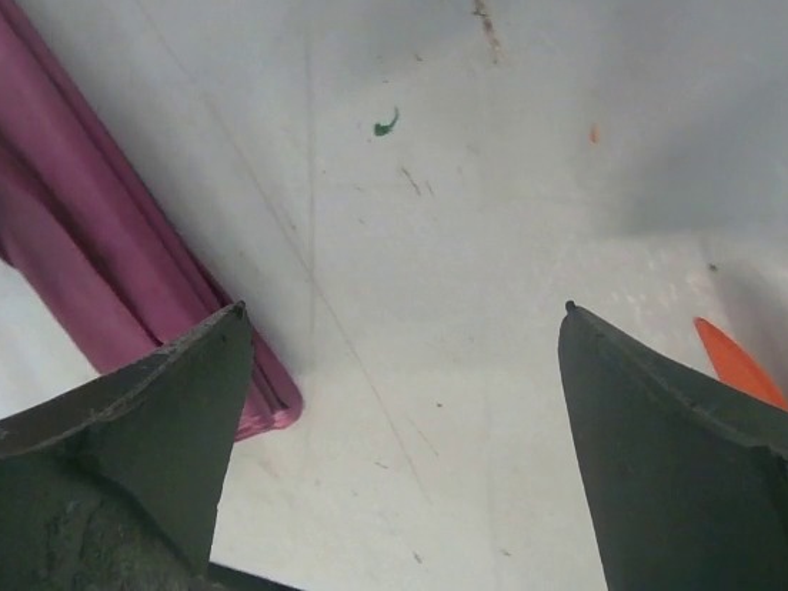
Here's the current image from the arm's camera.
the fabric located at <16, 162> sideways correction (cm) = left 19.3
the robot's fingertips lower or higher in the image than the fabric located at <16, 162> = lower
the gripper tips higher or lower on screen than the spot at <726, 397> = higher
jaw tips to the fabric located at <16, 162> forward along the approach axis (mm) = 143
